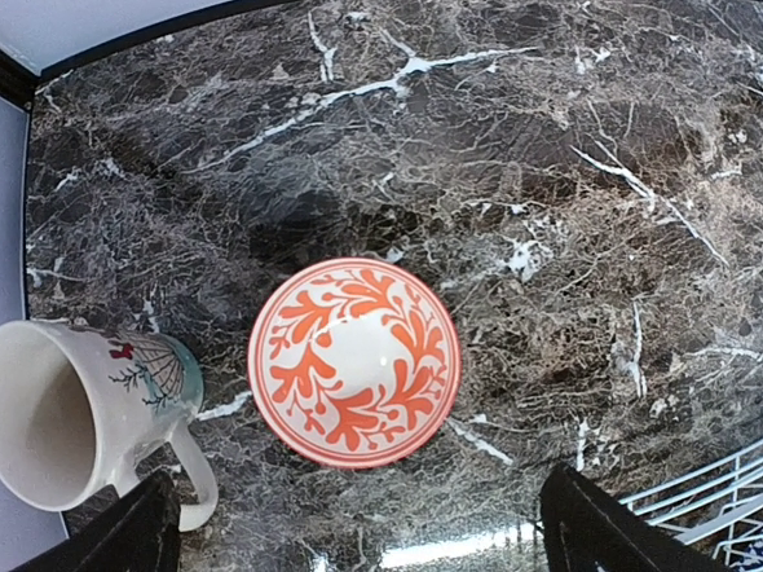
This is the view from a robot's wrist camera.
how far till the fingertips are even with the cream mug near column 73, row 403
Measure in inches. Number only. 4.6
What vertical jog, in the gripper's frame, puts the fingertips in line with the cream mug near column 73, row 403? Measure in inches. down 3.6
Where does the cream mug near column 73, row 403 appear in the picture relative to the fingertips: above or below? above
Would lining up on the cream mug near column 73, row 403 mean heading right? no
